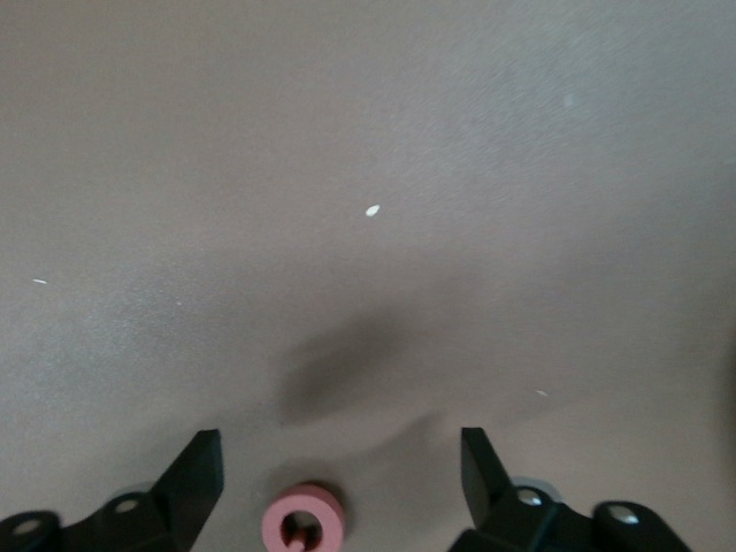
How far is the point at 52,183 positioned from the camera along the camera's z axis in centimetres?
17.0

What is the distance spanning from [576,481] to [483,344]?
7.0cm

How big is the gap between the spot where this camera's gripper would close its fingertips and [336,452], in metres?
0.020

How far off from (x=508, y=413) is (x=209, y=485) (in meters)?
0.113

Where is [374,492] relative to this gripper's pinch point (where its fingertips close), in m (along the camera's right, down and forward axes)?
(0.012, 0.029, 0.018)

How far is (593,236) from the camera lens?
6.63 inches

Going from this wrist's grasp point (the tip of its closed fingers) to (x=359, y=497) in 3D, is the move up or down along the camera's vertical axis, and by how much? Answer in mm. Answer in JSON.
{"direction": "down", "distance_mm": 31}

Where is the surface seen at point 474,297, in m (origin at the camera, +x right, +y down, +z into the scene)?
(0.040, 0.008, 0.172)

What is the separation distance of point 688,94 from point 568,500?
16.4 cm

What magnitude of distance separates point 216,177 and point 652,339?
0.180 metres

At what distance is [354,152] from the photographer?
0.167m

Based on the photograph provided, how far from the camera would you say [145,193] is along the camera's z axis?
0.558 ft

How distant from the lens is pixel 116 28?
16.3cm

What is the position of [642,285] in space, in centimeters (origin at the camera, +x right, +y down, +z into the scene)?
(10.5, 0.3, 17.0)

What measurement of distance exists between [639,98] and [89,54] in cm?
20.5

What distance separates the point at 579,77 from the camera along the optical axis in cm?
16.2

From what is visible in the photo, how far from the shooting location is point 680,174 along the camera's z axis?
0.165 m

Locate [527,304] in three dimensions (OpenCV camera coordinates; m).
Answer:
(0.061, 0.010, 0.172)

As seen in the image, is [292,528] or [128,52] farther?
[292,528]

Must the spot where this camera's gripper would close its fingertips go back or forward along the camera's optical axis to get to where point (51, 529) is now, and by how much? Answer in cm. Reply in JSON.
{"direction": "back", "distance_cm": 6.6}

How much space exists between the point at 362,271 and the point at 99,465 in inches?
5.38

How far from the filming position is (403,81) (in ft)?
0.536

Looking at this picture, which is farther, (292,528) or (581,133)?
(292,528)

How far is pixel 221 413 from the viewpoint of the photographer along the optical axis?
0.589ft

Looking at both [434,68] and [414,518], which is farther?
[414,518]
